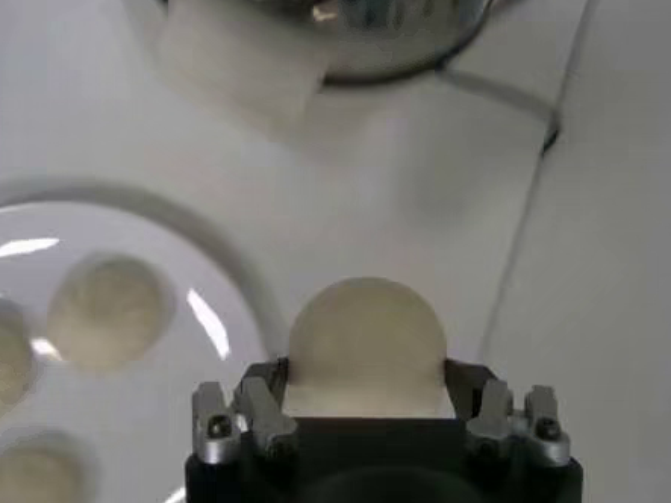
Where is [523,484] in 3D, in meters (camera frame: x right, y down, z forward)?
(0.052, 0.065, 0.137)

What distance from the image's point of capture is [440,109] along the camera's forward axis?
533 millimetres

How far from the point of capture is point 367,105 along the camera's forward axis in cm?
50.6

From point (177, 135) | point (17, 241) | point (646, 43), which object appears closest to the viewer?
point (17, 241)

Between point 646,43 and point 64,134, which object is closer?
point 64,134

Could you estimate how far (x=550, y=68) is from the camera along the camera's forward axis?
585mm

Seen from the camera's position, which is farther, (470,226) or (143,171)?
(470,226)

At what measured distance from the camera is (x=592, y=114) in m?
0.57

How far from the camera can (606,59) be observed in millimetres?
572

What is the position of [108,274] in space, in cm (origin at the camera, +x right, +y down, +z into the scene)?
(-18.9, 1.9, 41.5)

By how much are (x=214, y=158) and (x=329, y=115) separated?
0.12 meters

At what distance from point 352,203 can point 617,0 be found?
1.370 feet

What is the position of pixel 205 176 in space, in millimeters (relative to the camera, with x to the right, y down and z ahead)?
(-118, -68, 453)

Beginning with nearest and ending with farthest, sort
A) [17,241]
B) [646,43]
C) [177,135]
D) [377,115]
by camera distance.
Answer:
[17,241] → [177,135] → [377,115] → [646,43]

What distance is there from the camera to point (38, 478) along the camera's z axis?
0.40m

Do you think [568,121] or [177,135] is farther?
[568,121]

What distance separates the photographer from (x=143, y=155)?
436 millimetres

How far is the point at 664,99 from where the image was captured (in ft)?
2.00

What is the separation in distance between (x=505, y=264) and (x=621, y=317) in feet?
0.54

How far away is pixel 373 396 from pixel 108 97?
1.167 feet

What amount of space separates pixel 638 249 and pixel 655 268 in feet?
0.11

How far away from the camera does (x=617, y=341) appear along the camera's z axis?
1.879 feet

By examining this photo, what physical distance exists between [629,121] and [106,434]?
2.120 feet
